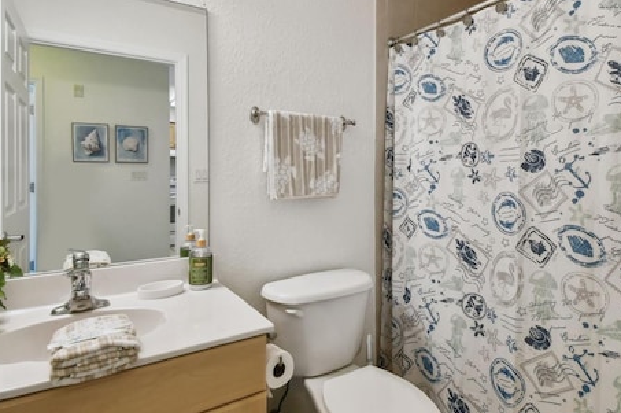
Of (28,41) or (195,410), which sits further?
(28,41)

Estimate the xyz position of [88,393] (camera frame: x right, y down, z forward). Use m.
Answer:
(-0.45, 0.38, 0.83)

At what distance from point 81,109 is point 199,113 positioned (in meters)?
0.36

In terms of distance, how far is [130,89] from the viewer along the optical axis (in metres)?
1.29

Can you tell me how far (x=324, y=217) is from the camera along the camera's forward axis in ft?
5.52

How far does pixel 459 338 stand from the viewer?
1539mm

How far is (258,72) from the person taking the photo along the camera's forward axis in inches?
58.0

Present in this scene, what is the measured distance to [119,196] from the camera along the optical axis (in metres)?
1.31

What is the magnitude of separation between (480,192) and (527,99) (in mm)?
376

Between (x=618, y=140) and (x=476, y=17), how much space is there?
0.69m

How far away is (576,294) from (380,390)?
73 cm

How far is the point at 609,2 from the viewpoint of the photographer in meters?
1.03

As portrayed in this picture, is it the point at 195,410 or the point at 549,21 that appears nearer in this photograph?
the point at 195,410

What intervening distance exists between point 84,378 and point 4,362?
35cm

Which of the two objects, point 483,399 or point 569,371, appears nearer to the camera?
point 569,371

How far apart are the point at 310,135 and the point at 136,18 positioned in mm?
739

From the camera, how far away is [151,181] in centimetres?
135

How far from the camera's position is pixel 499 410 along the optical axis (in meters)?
1.44

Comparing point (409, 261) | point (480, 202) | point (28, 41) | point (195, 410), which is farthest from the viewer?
point (409, 261)

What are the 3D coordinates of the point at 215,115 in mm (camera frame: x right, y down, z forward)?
(-352, -345, 1415)

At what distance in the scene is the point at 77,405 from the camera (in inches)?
32.6

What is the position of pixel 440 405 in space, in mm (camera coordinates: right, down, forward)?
(563, 842, 1645)

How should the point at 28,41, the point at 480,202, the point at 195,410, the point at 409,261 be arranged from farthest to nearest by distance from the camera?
the point at 409,261 → the point at 480,202 → the point at 28,41 → the point at 195,410
